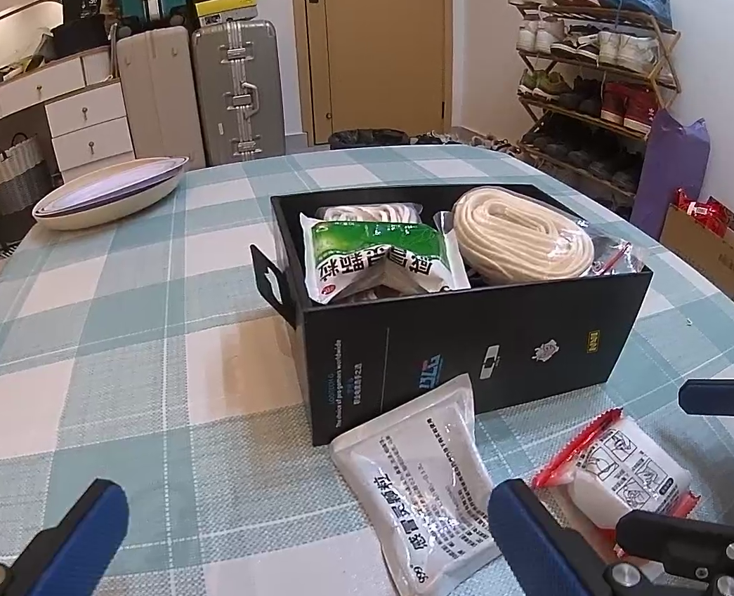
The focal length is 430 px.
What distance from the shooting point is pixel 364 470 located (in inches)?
6.47

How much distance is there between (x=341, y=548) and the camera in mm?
143

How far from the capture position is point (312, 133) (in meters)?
2.327

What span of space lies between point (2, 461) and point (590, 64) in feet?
5.737

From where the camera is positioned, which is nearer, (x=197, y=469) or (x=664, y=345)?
(x=197, y=469)

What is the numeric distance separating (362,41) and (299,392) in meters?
2.425

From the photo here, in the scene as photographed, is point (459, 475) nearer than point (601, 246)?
Yes

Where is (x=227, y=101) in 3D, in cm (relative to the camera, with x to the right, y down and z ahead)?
(-54.8, -83.8, 160.2)

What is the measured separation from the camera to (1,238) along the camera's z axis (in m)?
1.445

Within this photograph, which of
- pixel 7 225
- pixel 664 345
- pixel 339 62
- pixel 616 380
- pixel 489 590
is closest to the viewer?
pixel 489 590

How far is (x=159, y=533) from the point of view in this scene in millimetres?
139

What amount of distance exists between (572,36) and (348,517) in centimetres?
175.9

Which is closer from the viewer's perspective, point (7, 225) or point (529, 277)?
point (529, 277)

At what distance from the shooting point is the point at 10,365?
21.5cm

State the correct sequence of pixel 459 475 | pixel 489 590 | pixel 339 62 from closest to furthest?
1. pixel 489 590
2. pixel 459 475
3. pixel 339 62

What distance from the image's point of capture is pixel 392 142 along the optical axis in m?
1.301

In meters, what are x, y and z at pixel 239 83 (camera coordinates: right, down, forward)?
(-0.488, -0.907, 1.575)

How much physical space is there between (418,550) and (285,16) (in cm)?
240.1

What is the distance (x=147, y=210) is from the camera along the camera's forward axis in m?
0.428

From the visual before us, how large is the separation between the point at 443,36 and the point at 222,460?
2.722 m

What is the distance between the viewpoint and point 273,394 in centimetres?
21.0

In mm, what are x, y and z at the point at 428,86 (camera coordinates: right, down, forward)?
(406, -1296, 2404)

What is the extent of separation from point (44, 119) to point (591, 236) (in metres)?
2.213
